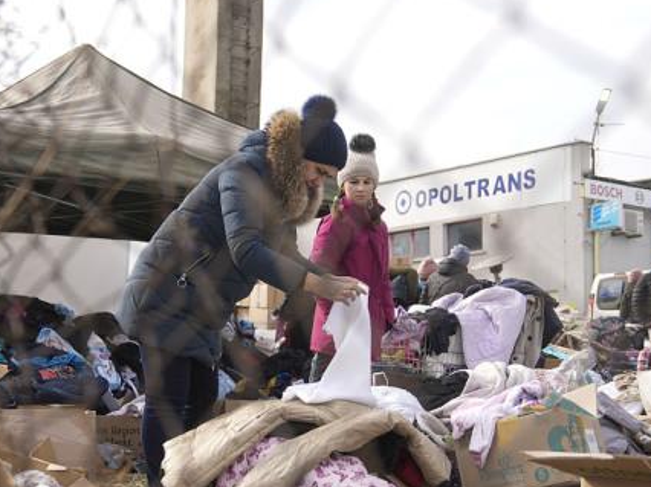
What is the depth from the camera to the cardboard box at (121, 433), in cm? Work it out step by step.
Edge pixels: (96, 435), (141, 435)
Real span across the line of sight ≈ 22.6 cm
Span in pixels = 141 − 96 = 45 px
Focal length ≈ 780 px
Distance from the camera = focal length × real span / span in pixels = 780 × 22.6 / 45 = 391.7 cm
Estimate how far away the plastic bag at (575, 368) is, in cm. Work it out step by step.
Edge pixels: (555, 374), (594, 364)
Real span across the line of sight ≈ 19.1 cm
Span in pixels = √((594 − 555)² + (374 − 364)²) = 40 px
Distance from the camera = focal length × real span / span in pixels = 780 × 19.1 / 40 = 372.5 cm
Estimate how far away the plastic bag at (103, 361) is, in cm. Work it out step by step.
Edge pixels: (92, 333), (120, 390)
Real span across the line of sight ≈ 39.5 cm
Span in pixels = √((120 − 92)² + (390 − 333)²) = 64 px
Distance from the camera = focal length × real span / span in pixels = 780 × 39.5 / 64 = 481.4 cm
